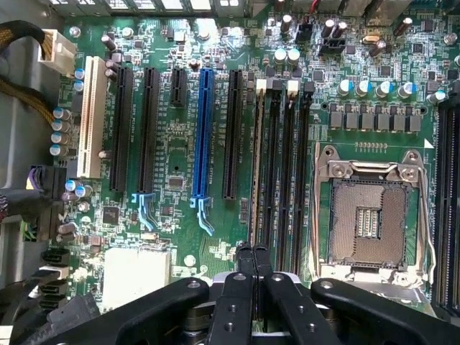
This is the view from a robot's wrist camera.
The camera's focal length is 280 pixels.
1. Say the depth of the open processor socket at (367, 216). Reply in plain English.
The open processor socket at (367, 216) sits about 192 millimetres away.
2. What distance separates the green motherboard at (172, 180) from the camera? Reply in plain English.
206 millimetres or so.
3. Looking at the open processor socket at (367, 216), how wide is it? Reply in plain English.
Around 76 millimetres across.
